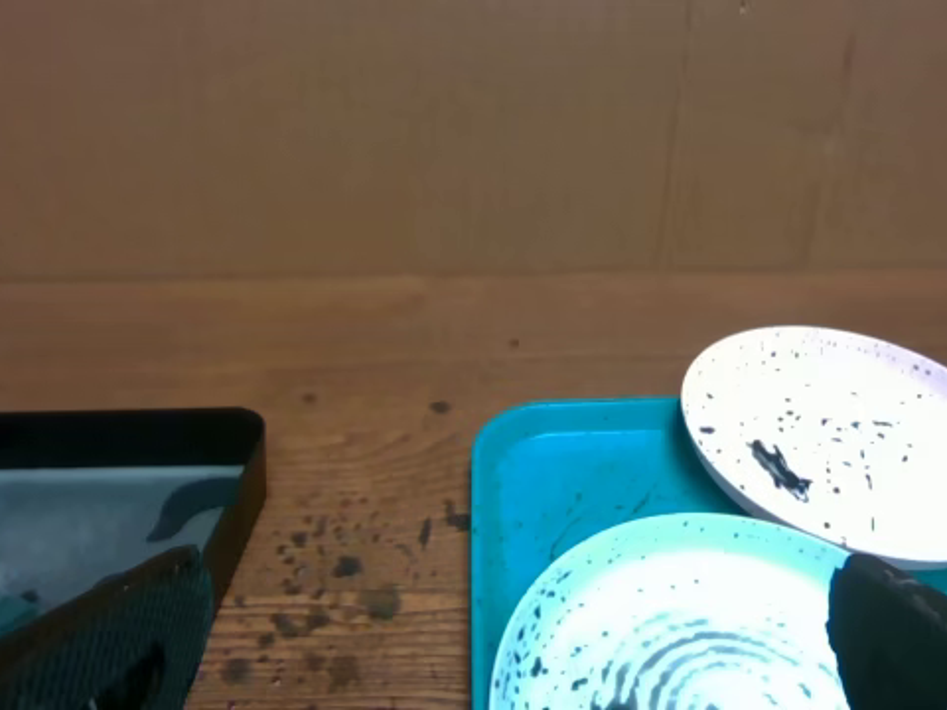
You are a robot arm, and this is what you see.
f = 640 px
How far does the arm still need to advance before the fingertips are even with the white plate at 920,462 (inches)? 8.7 inches
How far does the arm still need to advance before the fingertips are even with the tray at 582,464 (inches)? 9.1 inches
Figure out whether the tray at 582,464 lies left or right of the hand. Right
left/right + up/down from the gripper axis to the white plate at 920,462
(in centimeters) Right by 22.2 centimeters, down by 13.6 centimeters
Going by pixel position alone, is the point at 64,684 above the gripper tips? No
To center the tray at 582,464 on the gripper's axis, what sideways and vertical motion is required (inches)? Right by 1.4 inches, down by 5.7 inches
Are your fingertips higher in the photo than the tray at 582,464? No
